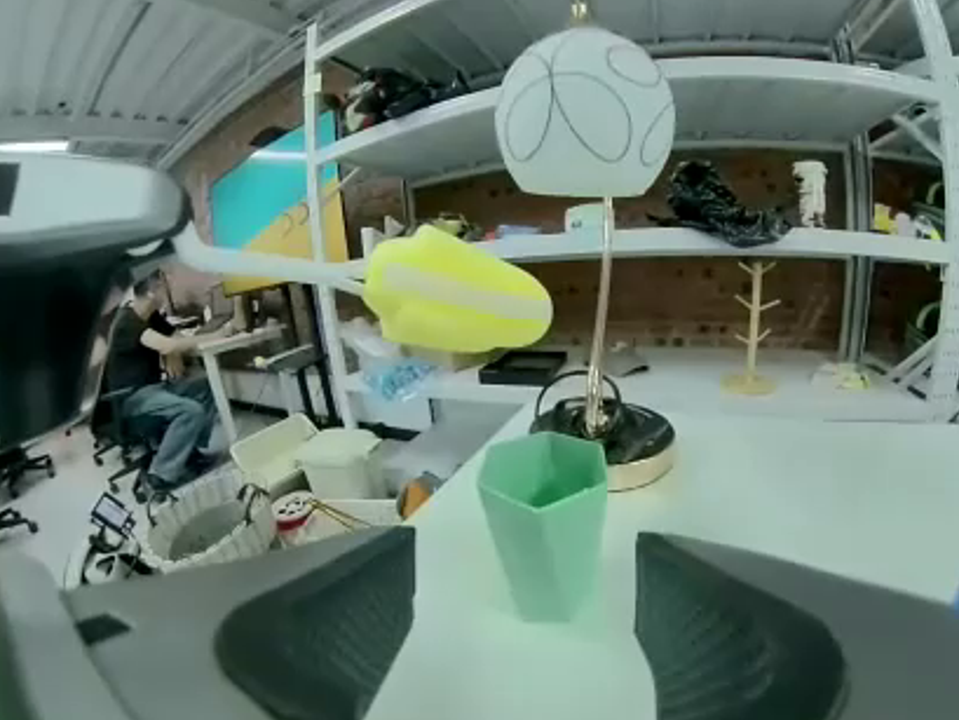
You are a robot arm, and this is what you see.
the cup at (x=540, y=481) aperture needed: 5 cm.
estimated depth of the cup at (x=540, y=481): 20 cm.
